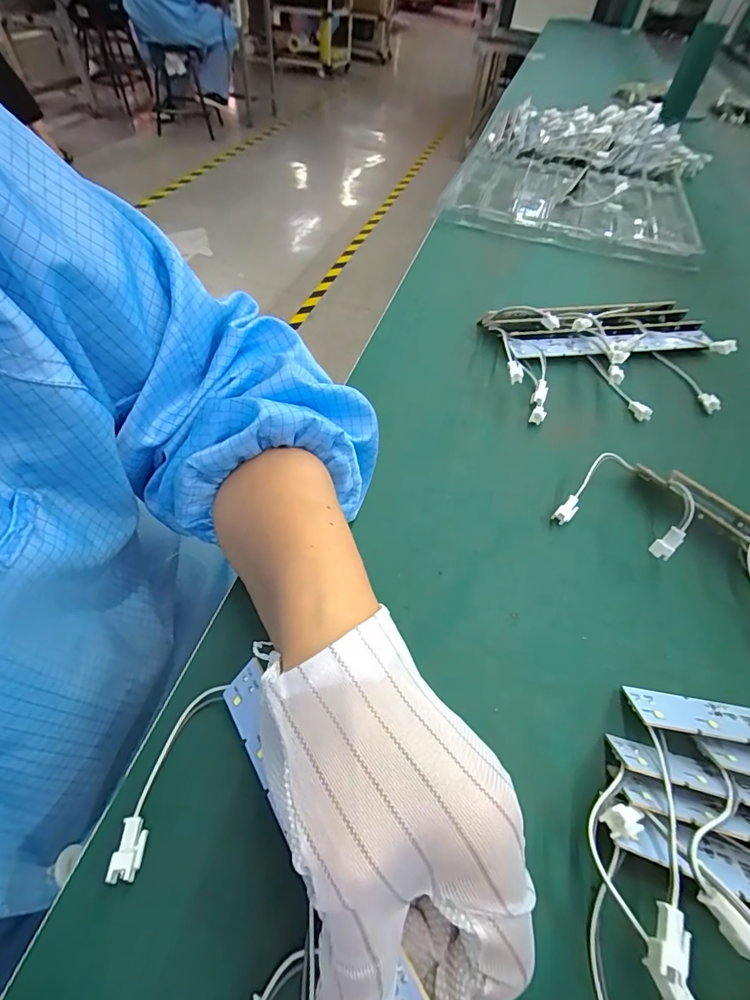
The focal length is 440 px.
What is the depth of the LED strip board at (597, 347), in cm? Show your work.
Edge pixels: (509, 349), (709, 338)
Real size ≈ 18.1 cm
Apparent size = √((709 − 509)² + (349 − 338)²) = 200 px
Distance = focal length × real size ÷ apparent size = 440 × 18.1 ÷ 200 = 39.8 cm
